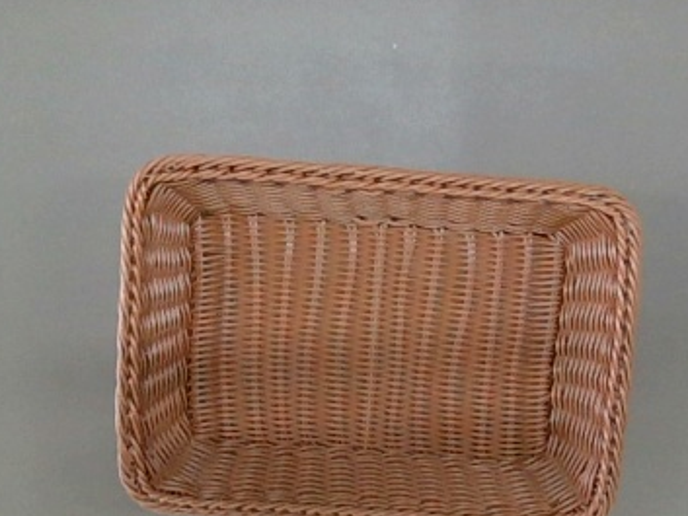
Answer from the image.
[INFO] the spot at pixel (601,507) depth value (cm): 51
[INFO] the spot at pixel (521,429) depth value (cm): 56
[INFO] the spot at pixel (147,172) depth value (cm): 49
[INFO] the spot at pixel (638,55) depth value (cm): 55
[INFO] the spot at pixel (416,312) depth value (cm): 56
